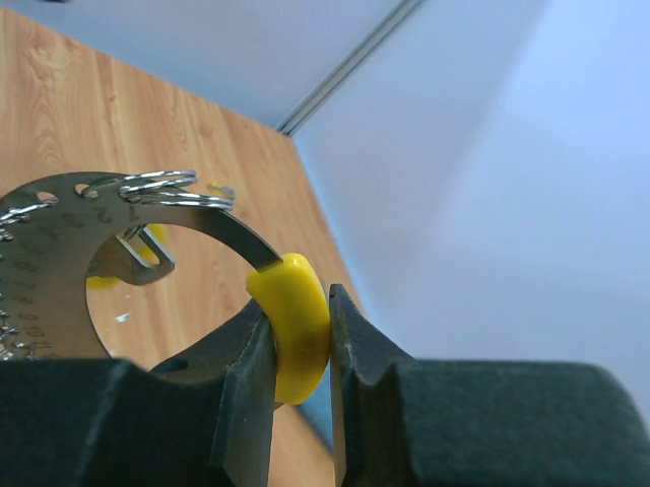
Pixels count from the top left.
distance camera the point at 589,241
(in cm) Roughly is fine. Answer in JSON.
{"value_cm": 59}

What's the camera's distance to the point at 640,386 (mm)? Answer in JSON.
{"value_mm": 535}

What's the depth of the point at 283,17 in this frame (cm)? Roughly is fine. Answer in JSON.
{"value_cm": 78}

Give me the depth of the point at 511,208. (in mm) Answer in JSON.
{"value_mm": 670}

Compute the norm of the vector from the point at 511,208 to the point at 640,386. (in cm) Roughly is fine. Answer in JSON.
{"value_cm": 31}

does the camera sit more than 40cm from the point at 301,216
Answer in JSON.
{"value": true}

